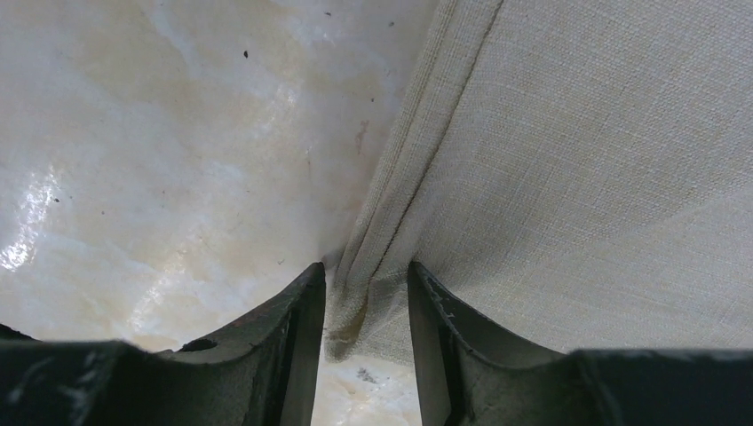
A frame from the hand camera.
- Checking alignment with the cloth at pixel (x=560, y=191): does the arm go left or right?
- The cloth at pixel (x=560, y=191)? right.
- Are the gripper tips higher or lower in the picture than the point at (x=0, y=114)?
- The gripper tips are lower in the picture.
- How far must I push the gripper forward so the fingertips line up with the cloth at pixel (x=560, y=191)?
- Approximately 1 centimetre.
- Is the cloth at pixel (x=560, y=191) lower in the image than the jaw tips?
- No.
